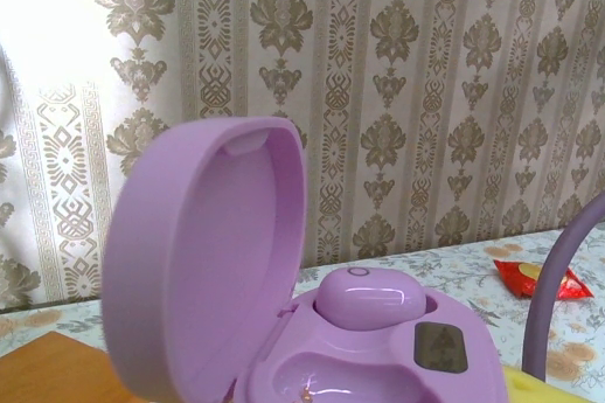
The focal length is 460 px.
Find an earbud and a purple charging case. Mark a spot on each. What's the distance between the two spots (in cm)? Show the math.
Earbud: pixel (360, 298), depth ≈ 8.2 cm
Purple charging case: pixel (199, 341), depth ≈ 6.6 cm
Gap across the image ≈ 2.3 cm
Depth gap = 8.2 - 6.6 = 1.6 cm
Total distance = √(gap across the image² + depth gap²) = √(2.3² + 1.6²) = 2.8 cm
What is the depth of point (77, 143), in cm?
43.4
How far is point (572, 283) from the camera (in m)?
0.573
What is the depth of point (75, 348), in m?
0.375
